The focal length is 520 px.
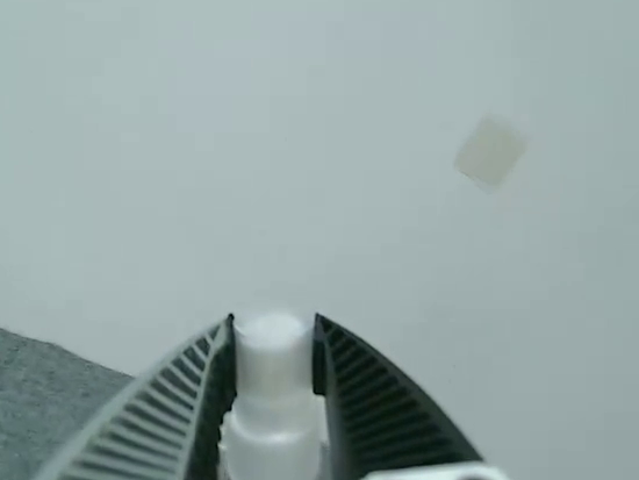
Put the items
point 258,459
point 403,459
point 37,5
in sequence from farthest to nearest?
1. point 37,5
2. point 258,459
3. point 403,459

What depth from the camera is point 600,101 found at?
1.630 feet

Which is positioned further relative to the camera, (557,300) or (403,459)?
(557,300)

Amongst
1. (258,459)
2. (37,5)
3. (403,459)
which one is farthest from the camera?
(37,5)

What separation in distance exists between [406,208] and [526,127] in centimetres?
13.5

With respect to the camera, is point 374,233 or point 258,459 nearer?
point 258,459

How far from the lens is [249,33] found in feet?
1.553

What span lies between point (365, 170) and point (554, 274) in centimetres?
23.1

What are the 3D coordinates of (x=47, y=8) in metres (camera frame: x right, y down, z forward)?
(-0.242, -0.205, 0.462)

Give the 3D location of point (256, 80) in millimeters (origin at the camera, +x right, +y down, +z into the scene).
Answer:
(-59, -147, 486)

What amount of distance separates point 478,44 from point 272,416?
44.2 cm

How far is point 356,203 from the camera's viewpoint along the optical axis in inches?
20.75

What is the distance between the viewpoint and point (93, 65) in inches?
18.81

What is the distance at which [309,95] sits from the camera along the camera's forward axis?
492 mm

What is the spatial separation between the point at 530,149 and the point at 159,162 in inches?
14.10

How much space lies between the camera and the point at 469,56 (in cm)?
48.3

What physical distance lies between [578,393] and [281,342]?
1.949ft

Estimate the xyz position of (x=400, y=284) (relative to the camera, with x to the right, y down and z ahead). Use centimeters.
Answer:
(8.6, 4.7, 55.9)

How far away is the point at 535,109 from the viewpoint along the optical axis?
0.500 m

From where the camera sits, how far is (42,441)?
383mm

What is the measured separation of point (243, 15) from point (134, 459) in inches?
17.88

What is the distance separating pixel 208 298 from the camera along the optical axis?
1.813 feet

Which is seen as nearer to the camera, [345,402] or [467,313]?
[345,402]
